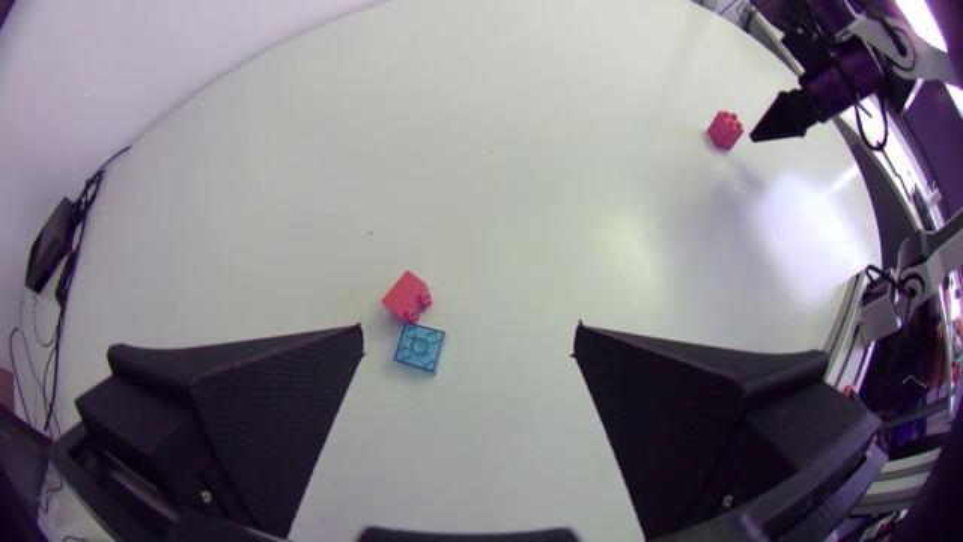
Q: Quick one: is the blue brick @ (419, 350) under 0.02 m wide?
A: No.
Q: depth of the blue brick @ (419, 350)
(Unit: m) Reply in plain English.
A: 0.239 m or so.
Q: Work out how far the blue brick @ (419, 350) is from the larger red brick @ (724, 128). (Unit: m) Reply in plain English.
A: About 0.433 m apart.
